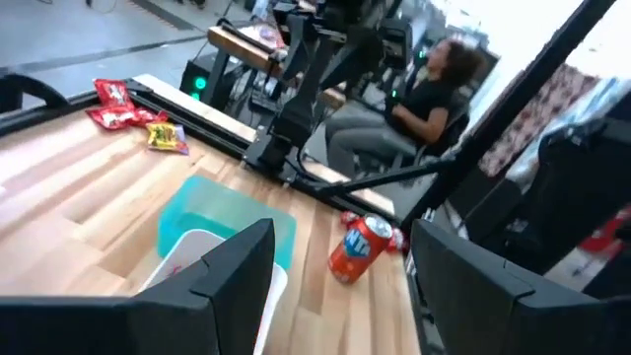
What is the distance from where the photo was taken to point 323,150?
2.288m

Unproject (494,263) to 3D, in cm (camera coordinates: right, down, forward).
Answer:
(4.1, 2.0, 7.4)

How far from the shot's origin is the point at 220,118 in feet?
2.716

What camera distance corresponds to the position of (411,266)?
696mm

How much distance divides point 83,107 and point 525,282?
74.7 centimetres

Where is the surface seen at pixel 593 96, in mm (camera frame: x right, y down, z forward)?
(2237, -683, 2566)

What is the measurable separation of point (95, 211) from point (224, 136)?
0.359 metres

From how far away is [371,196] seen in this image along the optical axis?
0.894 metres

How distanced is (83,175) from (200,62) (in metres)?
1.885

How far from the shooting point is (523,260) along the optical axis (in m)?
0.748

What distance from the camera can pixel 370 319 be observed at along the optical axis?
1.733 feet

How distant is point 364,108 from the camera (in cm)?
220.4

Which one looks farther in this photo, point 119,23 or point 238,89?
point 119,23

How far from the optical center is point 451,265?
0.082m

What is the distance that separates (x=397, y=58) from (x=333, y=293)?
0.378 m

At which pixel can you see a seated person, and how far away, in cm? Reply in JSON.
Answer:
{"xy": [424, 94], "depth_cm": 202.9}

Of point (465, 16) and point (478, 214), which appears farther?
point (465, 16)

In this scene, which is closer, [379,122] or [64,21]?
[379,122]
